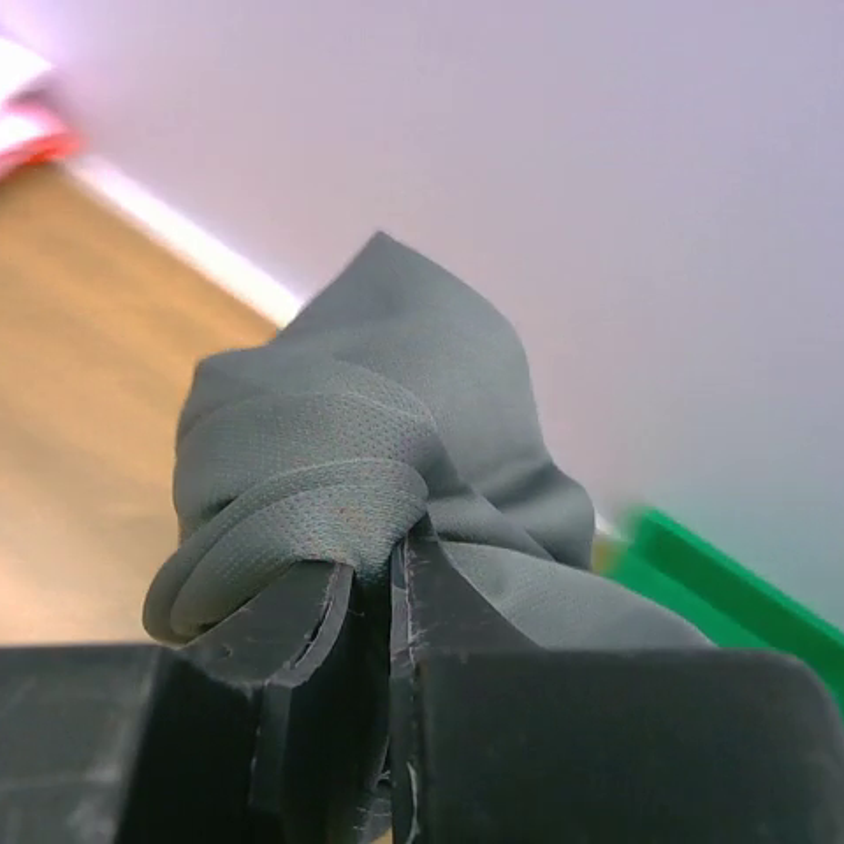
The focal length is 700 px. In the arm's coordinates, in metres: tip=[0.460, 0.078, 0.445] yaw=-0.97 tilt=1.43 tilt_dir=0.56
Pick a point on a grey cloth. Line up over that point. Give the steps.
Grey cloth: at (385, 414)
Going straight down, the gripper lands at: (381, 516)
Gap right in the picture ≈ -0.005 m
Gap up in the picture ≈ 0.009 m
Picture right, in the arm's axes = (cos(yaw), sin(yaw)) = (cos(-0.97), sin(-0.97)) = (0.565, -0.825)
Picture up, in the arm's axes = (-sin(yaw), cos(yaw)) = (0.825, 0.565)
Move = gap right × picture right + gap up × picture up = -0.005 × (0.565, -0.825) + 0.009 × (0.825, 0.565) = (0.005, 0.009) m
Target = tip + move = (0.460, 0.078) + (0.005, 0.009) = (0.465, 0.087) m
Distance to move = √(0.005² + 0.009²) = 0.010 m
Lined up before the move (within 0.02 m)? 0.010 < 0.02, so yes
